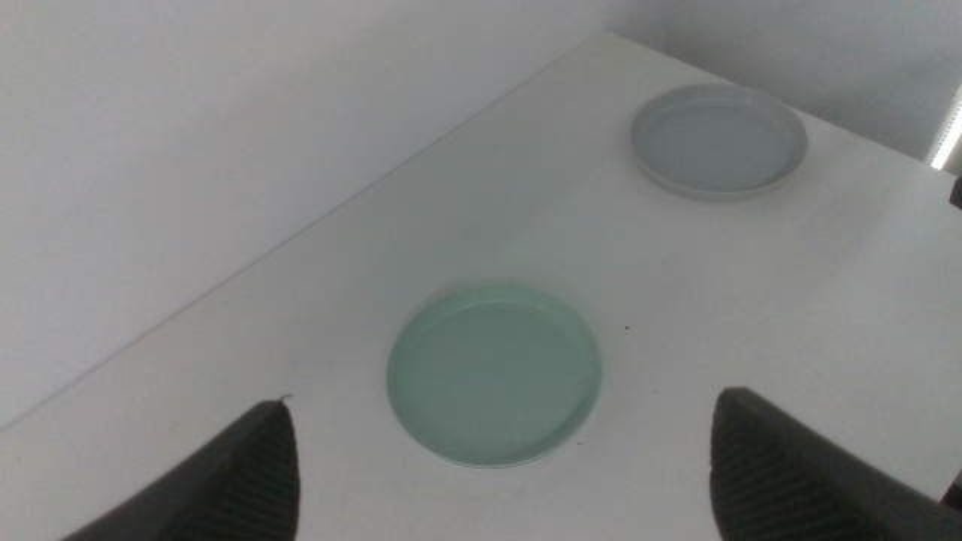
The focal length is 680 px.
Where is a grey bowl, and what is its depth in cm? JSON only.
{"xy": [719, 142], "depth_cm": 74.2}
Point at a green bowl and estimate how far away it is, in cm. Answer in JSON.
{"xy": [496, 373], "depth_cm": 60.5}
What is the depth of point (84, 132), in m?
0.540
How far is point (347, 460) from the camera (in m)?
0.572
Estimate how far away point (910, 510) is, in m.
0.078
